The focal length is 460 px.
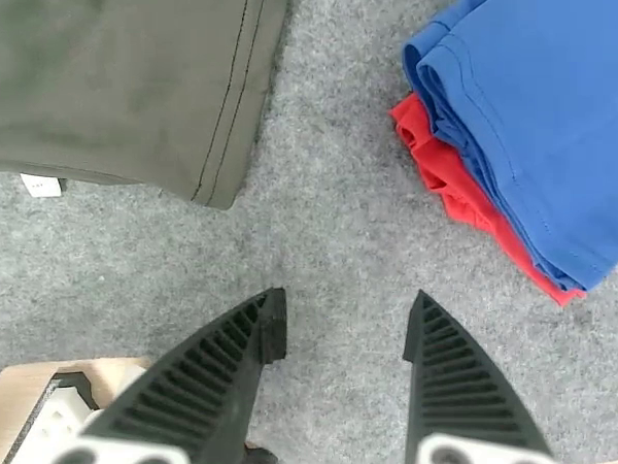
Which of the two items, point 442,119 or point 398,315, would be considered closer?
point 442,119

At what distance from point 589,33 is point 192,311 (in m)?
0.237

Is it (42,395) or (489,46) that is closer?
(489,46)

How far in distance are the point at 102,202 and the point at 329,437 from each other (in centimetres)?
17.0

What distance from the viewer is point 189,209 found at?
23.3cm

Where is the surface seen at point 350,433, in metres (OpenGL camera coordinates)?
(0.023, -0.110, -0.256)

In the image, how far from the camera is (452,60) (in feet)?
0.651

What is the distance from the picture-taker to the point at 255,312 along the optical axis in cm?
12.3

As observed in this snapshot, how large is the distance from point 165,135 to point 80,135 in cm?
3.8

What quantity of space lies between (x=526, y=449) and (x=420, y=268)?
7.11 inches

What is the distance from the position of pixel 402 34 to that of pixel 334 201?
3.63 inches

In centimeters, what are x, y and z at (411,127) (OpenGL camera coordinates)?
(5.0, 5.1, -22.4)

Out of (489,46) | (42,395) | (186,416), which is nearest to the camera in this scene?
(186,416)

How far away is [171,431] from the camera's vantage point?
3.30 inches

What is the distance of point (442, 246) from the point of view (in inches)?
10.16

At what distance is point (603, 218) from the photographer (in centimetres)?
23.2

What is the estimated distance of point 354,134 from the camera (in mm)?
241

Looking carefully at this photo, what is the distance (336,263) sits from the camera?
24.2 cm

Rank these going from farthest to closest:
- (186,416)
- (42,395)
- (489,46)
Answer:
(42,395)
(489,46)
(186,416)

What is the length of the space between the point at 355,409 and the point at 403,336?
47 millimetres

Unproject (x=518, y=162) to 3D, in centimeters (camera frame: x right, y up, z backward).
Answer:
(9.9, 3.3, -21.9)

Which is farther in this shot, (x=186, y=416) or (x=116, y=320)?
(x=116, y=320)

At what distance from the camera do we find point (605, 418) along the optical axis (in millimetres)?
293
